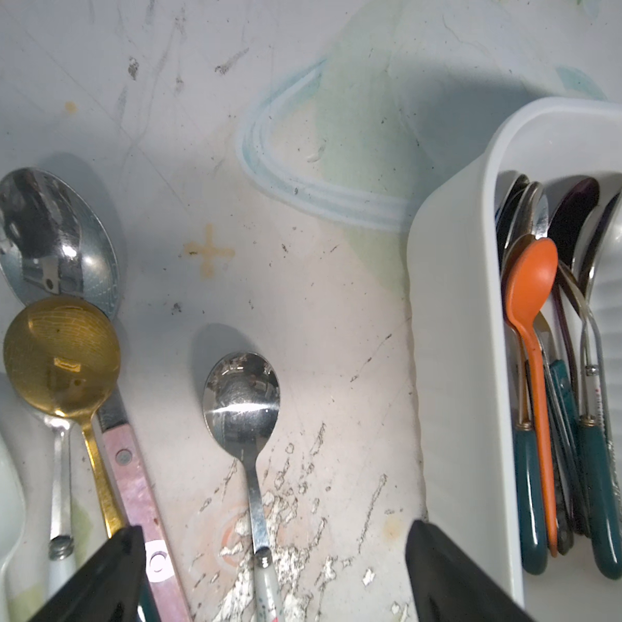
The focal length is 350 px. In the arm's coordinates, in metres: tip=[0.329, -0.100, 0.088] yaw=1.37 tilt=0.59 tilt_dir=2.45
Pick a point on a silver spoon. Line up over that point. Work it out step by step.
Silver spoon: at (243, 387)
Where the gripper would land: (231, 451)
Gap right in the picture ≈ 0.003 m
Gap up in the picture ≈ 0.029 m
Picture right, in the arm's axes = (cos(yaw), sin(yaw)) = (cos(1.37), sin(1.37)) = (0.199, 0.980)
Picture up, in the arm's axes = (-sin(yaw), cos(yaw)) = (-0.980, 0.199)
Move = gap right × picture right + gap up × picture up = 0.003 × (0.199, 0.980) + 0.029 × (-0.980, 0.199) = (-0.028, 0.009) m
New position = tip + move = (0.329, -0.100) + (-0.028, 0.009) = (0.301, -0.091) m
Length of the move = √((-0.028)² + 0.009²) = 0.029 m
Lined up before the move (within 0.02 m)? 0.029 ≥ 0.02, so no
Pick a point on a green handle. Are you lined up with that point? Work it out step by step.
Green handle: at (603, 510)
Where the gripper would land: (231, 451)
Gap right in the picture ≈ 0.214 m
Gap up in the picture ≈ -0.044 m
Picture right, in the arm's axes = (cos(yaw), sin(yaw)) = (cos(1.37), sin(1.37)) = (0.199, 0.980)
Picture up, in the arm's axes = (-sin(yaw), cos(yaw)) = (-0.980, 0.199)
Move = gap right × picture right + gap up × picture up = 0.214 × (0.199, 0.980) + (-0.044) × (-0.980, 0.199) = (0.086, 0.201) m
New position = tip + move = (0.329, -0.100) + (0.086, 0.201) = (0.415, 0.101) m
Length of the move = √(0.086² + 0.201²) = 0.219 m
Lined up (within 0.02 m)? 0.219 ≥ 0.02, so no
